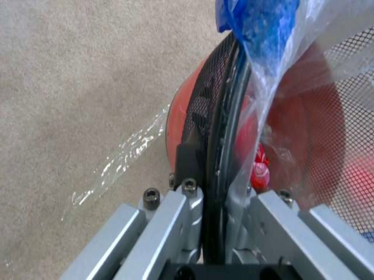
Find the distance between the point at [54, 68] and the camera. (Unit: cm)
43 centimetres.
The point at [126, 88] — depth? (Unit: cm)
44 centimetres.
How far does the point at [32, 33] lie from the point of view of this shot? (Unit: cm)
43 centimetres.
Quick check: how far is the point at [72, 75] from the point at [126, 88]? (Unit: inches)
5 inches.
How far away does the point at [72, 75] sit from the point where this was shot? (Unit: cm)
43 centimetres.
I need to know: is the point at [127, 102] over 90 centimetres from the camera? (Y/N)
N.
